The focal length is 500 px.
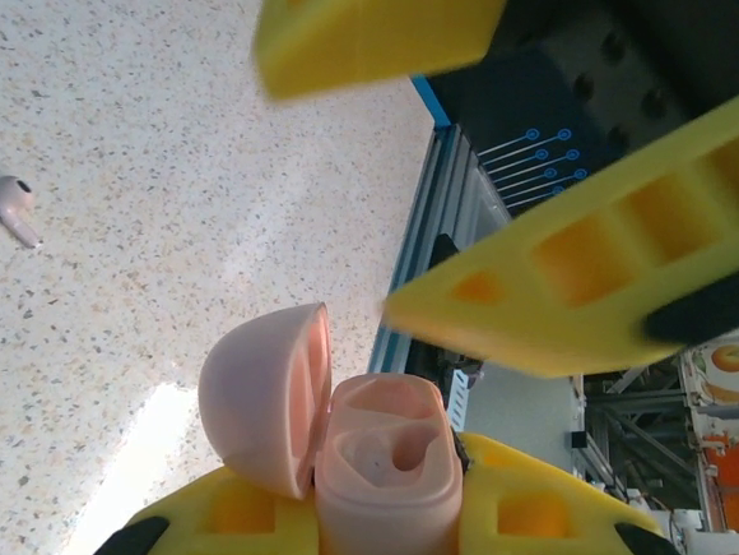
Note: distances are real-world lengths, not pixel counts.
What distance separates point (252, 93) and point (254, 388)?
0.356 meters

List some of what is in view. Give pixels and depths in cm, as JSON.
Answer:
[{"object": "pale pink earbud", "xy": [9, 207], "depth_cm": 22.1}]

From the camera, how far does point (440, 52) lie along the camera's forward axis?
11.0cm

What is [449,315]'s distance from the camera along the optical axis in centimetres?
6.9

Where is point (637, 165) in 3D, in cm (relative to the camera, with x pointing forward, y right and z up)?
(6.3, 3.4, 1.4)

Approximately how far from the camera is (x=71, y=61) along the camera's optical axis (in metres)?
0.267

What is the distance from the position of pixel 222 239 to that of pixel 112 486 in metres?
0.155

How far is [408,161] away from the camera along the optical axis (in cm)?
56.1

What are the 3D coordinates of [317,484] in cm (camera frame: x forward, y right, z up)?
(6.3, -0.7, -2.7)

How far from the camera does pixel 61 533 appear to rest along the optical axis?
21.7 centimetres

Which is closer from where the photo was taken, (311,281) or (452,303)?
(452,303)

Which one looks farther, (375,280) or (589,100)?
(375,280)

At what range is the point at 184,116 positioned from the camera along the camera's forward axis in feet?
1.049

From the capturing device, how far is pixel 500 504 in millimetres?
65

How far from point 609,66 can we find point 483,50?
0.097 ft

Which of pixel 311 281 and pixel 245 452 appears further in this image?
pixel 311 281

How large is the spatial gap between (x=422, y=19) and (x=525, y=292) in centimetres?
6.1

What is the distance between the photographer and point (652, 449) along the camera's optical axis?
3288mm
